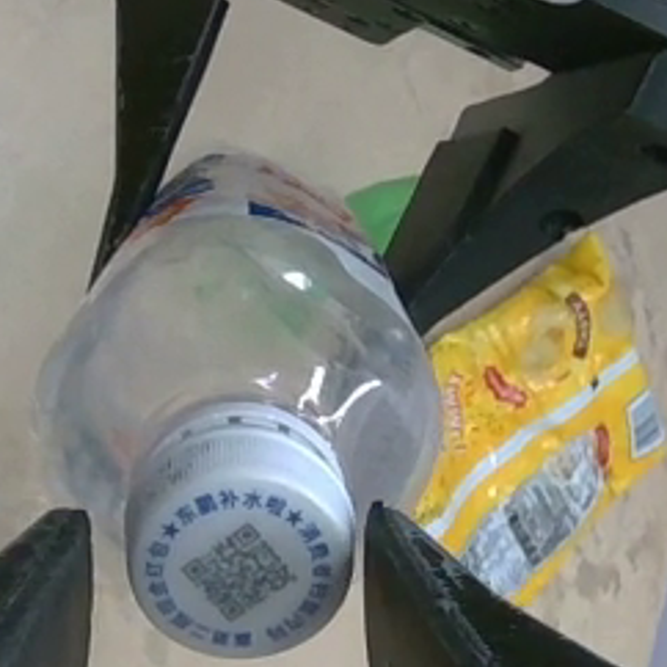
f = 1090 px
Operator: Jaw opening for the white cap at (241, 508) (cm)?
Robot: roughly 3.0 cm
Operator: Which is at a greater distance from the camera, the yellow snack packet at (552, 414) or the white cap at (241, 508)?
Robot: the yellow snack packet
